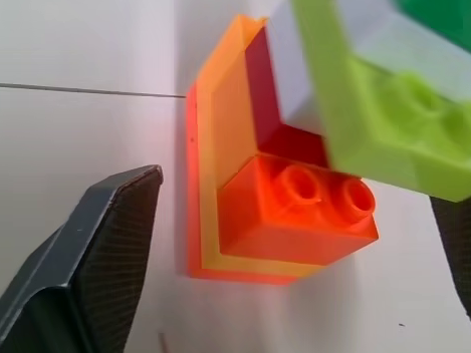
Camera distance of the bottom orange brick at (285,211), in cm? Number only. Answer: 8.8
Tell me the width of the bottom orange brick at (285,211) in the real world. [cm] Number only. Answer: 4.1
